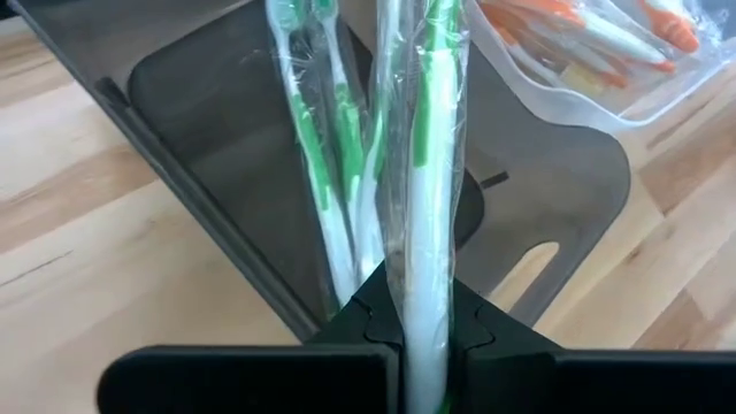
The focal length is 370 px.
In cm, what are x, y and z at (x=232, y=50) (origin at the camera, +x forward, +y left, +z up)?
(18.6, 6.9, 8.0)

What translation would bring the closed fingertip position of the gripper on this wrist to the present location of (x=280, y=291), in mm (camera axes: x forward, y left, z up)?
(63, 52, -19)

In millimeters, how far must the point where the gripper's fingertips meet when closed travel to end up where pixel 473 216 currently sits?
115

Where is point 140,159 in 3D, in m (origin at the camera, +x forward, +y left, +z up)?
(0.166, 0.103, 0.023)

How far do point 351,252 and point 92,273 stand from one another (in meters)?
0.11

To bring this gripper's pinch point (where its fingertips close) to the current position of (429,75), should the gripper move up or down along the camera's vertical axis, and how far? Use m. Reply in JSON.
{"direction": "up", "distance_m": 0.046}

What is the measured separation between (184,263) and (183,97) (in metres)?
0.08

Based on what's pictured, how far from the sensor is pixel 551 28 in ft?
0.69

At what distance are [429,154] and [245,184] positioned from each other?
126 millimetres

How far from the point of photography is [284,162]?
0.606 ft

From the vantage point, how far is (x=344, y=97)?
0.19 m

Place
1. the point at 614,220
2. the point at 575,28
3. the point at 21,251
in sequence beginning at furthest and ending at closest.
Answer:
the point at 614,220, the point at 575,28, the point at 21,251

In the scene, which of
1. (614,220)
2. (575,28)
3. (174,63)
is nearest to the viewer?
(174,63)

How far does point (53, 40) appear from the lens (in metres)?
0.16

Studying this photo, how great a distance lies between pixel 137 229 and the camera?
0.529 ft

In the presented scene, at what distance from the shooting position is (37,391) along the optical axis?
0.14 meters

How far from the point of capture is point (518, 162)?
0.752 ft

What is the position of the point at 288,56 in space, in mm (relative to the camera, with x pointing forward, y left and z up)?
(190, 42, 79)

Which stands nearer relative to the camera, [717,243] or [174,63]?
[174,63]

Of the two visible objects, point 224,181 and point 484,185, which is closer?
point 224,181

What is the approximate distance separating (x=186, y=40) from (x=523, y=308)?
0.23 metres

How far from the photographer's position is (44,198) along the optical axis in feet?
0.50

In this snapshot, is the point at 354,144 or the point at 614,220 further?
the point at 614,220

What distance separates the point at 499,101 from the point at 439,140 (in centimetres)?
18.1

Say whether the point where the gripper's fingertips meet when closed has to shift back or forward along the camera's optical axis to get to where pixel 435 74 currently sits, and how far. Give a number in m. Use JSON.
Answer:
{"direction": "back", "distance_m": 0.036}

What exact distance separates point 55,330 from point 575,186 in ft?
0.92

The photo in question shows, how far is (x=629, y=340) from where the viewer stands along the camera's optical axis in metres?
0.23
